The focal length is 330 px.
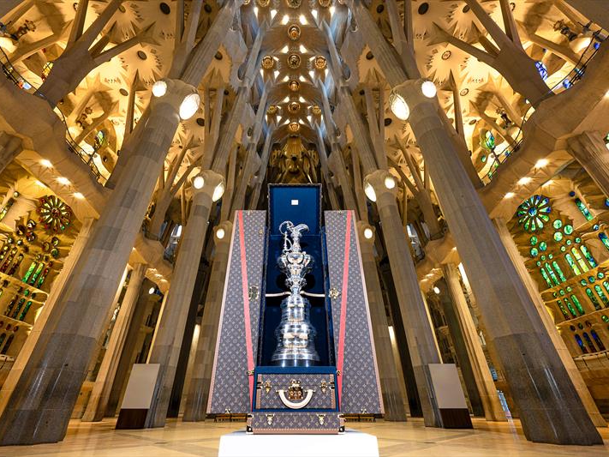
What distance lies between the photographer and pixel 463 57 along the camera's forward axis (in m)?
16.9

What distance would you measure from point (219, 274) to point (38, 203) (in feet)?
37.7

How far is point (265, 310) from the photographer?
5.05 meters

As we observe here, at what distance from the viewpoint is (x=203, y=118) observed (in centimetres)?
1964

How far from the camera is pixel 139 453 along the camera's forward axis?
3943 mm

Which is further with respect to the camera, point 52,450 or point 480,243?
point 480,243

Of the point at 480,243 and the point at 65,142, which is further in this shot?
the point at 65,142

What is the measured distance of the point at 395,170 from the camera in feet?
76.9

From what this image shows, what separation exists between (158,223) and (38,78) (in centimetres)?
910

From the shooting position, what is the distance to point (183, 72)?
1092 centimetres

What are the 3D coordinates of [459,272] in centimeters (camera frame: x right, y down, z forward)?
(919, 260, 2004)

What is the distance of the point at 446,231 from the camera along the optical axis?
57.3 feet

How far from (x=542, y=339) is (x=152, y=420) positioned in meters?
9.56

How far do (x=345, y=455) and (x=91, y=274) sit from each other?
20.1ft

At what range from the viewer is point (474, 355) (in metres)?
16.0

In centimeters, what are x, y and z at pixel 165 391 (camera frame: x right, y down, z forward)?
(-446, 521, 1048)

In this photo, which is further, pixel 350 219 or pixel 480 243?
pixel 480 243

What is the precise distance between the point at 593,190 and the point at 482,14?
37.3 feet

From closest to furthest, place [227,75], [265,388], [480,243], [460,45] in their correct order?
[265,388] → [480,243] → [460,45] → [227,75]

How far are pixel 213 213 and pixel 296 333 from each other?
23534 mm

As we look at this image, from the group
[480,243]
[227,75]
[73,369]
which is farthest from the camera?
[227,75]

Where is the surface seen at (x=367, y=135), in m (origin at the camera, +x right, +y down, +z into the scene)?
(3.30, -4.85, 17.50)

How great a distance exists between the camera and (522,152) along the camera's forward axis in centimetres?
1224
